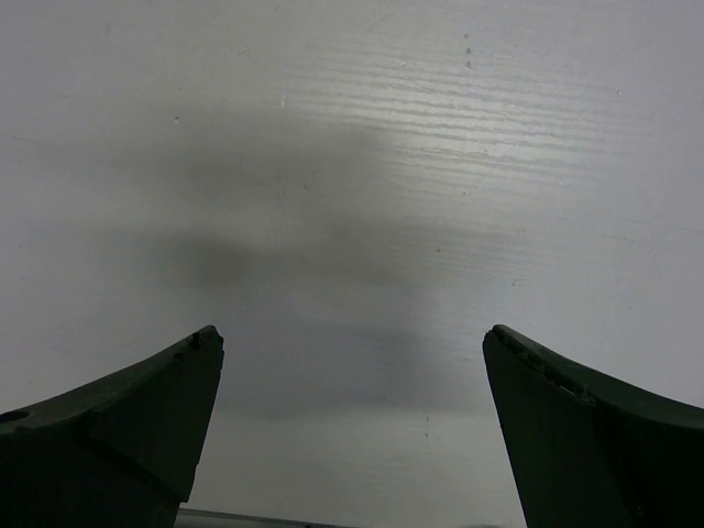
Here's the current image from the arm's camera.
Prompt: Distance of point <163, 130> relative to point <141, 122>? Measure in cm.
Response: 0.9 centimetres

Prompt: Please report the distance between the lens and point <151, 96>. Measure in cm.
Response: 17.5 centimetres

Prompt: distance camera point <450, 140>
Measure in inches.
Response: 7.0 inches

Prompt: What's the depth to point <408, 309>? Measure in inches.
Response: 7.8 inches

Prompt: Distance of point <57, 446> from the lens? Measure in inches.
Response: 2.6 inches

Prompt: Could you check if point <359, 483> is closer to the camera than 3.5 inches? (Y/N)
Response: N

